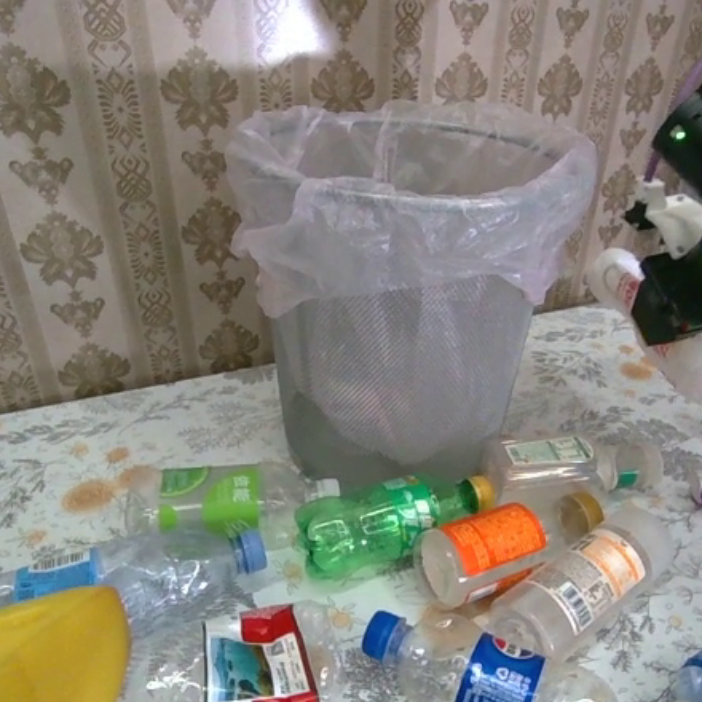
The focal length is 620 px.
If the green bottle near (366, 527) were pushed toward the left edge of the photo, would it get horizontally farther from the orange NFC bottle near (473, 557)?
yes
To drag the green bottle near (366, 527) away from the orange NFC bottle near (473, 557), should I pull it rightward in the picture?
no
